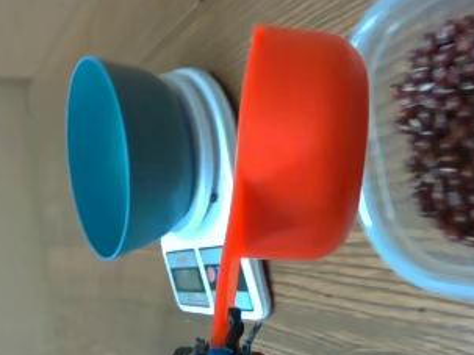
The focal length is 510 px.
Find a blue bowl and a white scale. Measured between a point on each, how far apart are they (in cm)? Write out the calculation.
Blue bowl: at (130, 146), depth ≈ 34.9 cm
White scale: at (193, 241), depth ≈ 45.7 cm
Gap across the image ≈ 8.4 cm
Depth gap = 45.7 - 34.9 = 10.8 cm
Distance = √(gap across the image² + depth gap²) = √(8.4² + 10.8²) = 13.7 cm
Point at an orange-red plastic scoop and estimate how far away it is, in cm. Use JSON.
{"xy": [304, 107], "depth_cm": 11.5}
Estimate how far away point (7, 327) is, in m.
1.102
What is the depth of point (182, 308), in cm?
51.3
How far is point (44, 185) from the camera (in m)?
1.084
